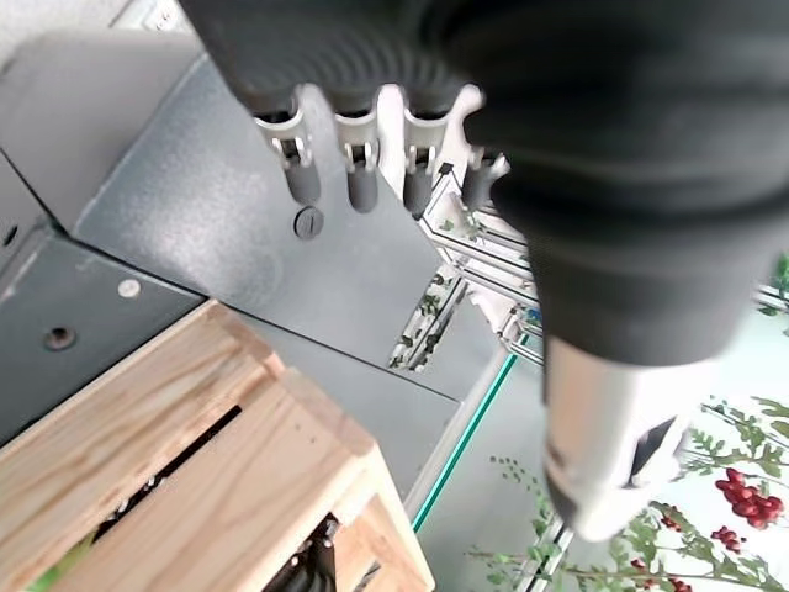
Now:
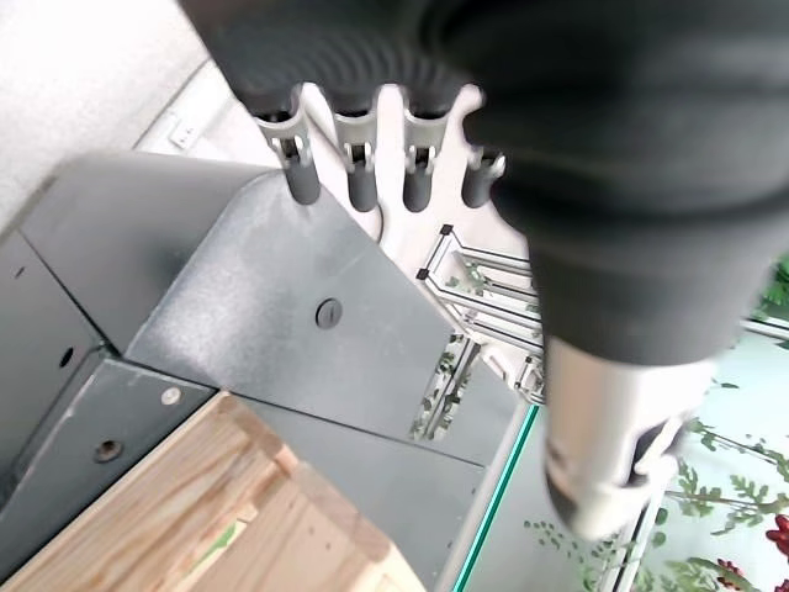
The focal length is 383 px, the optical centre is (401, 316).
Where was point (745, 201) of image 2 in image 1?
on the gripper
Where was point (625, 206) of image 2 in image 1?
on the gripper
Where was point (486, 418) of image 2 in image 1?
[467, 360]
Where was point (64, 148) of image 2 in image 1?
[26, 27]
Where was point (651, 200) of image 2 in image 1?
on the gripper
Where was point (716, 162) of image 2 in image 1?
on the gripper
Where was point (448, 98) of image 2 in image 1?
on the gripper
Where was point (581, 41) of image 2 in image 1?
on the gripper
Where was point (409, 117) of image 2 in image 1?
on the gripper
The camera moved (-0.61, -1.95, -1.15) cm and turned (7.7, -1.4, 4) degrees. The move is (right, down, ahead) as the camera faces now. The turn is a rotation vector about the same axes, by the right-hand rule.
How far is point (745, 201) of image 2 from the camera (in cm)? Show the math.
In image 1: it moves with the camera, so can't triangulate
Depth: about 4.7 cm
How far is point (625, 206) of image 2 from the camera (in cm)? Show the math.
In image 1: it moves with the camera, so can't triangulate
Depth: about 5.0 cm
